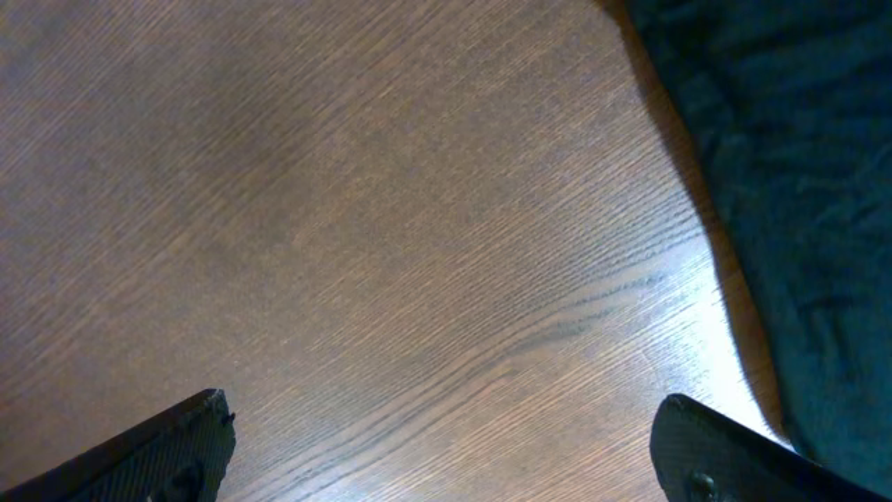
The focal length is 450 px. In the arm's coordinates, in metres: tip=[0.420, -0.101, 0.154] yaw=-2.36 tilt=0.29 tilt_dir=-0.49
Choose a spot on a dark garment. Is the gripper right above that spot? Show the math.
Dark garment: pixel (772, 64)
Where the gripper would land: (469, 266)
Gap right in the picture ~ 0.136 m
Gap up in the picture ~ 0.100 m
Picture right, in the arm's axes = (cos(yaw), sin(yaw)) = (cos(-2.36), sin(-2.36)) = (-0.710, -0.704)
Picture up, in the arm's axes = (-sin(yaw), cos(yaw)) = (0.704, -0.710)
Move = gap right * picture right + gap up * picture up = 0.136 * (-0.710, -0.704) + 0.100 * (0.704, -0.710) = (-0.026, -0.167) m
Target = tip + move = (0.420, -0.101) + (-0.026, -0.167) = (0.394, -0.268) m
Distance to move = sqrt((-0.026)**2 + (-0.167)**2) = 0.169 m
Lined up (within 0.02 m)? 0.169 >= 0.02, so no
